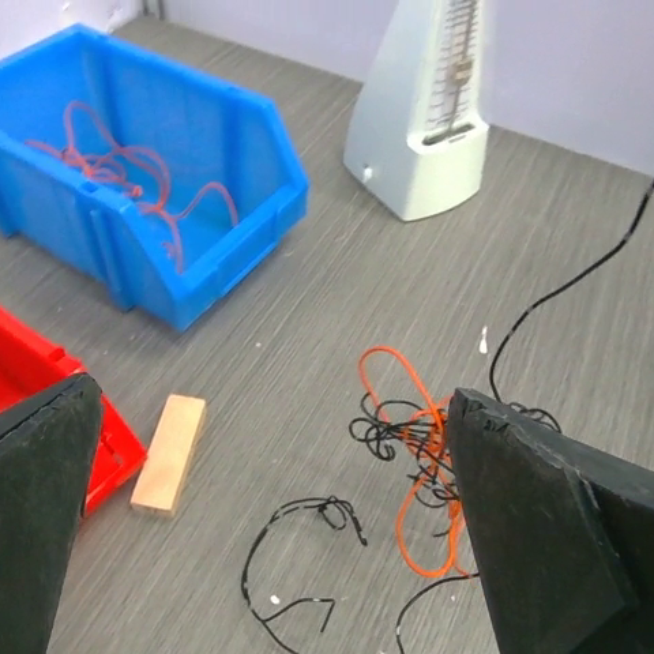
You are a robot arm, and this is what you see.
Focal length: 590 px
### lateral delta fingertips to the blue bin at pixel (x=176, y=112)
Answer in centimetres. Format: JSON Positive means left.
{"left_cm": 8}

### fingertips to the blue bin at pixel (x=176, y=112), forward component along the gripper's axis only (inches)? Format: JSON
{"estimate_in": 14}

